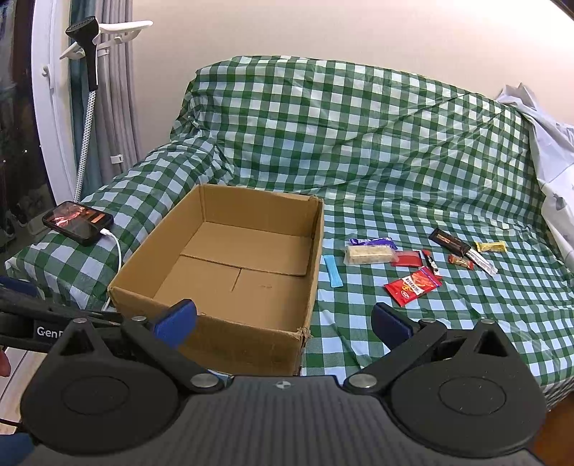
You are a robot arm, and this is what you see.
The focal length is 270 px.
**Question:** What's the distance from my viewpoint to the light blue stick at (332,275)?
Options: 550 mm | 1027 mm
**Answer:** 550 mm

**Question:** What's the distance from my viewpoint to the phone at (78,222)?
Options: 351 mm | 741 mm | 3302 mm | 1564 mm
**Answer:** 351 mm

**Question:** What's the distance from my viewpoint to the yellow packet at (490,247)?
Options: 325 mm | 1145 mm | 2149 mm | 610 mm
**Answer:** 610 mm

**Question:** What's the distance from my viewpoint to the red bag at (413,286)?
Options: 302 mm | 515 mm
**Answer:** 515 mm

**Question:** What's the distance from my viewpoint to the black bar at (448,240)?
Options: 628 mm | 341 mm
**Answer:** 628 mm

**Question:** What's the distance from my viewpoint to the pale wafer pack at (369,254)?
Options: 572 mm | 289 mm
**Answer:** 572 mm

